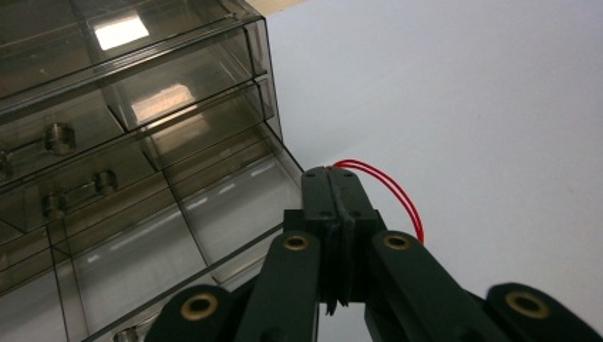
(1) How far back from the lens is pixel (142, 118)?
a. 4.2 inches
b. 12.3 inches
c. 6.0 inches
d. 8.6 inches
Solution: c
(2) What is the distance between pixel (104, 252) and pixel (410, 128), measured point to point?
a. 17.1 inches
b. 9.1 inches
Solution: b
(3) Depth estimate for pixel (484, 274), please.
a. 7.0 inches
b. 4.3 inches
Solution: a
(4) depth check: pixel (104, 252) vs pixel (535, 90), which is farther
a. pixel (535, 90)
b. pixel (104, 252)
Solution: a
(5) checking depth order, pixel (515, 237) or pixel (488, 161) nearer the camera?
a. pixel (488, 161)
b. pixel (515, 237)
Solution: b
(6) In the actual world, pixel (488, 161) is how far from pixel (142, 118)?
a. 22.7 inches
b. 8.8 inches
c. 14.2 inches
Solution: b
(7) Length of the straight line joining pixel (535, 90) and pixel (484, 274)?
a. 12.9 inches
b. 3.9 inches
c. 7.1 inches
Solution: c
